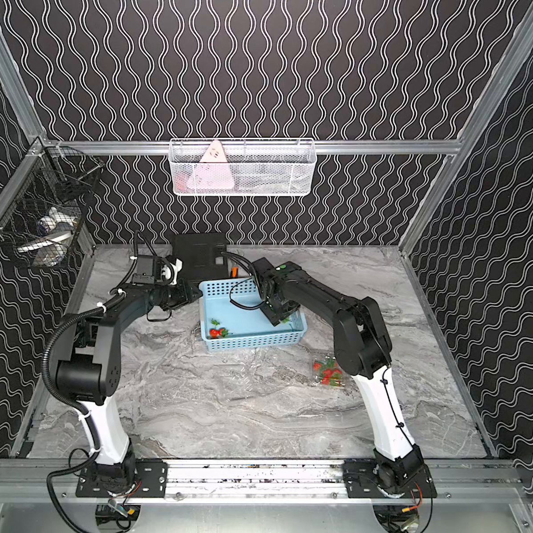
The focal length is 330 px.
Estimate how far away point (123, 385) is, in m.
0.900
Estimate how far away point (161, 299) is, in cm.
82.8
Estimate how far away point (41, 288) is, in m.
0.965
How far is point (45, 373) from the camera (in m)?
0.468
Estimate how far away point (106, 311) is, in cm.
57.4
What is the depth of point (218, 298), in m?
1.062
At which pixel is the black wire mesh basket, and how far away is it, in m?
(40, 225), 0.851 m
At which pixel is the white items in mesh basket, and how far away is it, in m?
(54, 230), 0.876 m
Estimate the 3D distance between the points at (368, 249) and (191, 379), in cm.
80.3
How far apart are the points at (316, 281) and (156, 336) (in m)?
0.523
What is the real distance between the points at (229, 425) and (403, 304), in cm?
66.8
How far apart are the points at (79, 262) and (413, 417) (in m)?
1.179
